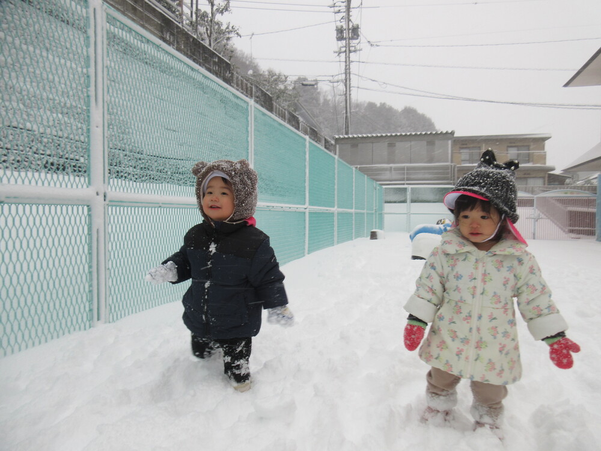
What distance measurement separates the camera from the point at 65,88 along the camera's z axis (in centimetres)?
210

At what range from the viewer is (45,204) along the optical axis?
2002 millimetres

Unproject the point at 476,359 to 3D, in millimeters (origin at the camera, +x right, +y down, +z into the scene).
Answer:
(754, 576, 1469)

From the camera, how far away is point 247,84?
8.86 meters

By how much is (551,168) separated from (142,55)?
31.9 metres

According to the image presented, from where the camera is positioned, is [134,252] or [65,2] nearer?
[65,2]

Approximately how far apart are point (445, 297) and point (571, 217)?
1509cm

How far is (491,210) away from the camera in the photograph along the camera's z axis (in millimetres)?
1509

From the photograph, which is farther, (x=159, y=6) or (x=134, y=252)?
(x=159, y=6)

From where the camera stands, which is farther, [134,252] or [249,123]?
[249,123]

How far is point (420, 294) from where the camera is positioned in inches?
60.9

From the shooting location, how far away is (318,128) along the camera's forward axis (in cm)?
3516

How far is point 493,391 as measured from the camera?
146 centimetres

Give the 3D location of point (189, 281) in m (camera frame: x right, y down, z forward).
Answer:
(-1.08, 0.54, 3.31)

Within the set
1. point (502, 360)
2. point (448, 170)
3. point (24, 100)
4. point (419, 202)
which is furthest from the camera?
point (448, 170)

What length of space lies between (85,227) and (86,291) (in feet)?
1.42

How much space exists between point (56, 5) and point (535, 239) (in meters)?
15.0

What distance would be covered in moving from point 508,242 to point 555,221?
15273 mm

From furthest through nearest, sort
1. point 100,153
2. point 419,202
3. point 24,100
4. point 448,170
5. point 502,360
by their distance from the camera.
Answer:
point 448,170 > point 419,202 > point 100,153 > point 24,100 > point 502,360

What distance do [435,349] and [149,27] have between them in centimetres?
721

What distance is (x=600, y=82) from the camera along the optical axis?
482 inches

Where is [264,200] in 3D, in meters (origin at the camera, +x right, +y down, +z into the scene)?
(-0.47, -0.32, 4.45)

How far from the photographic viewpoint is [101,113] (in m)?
2.30
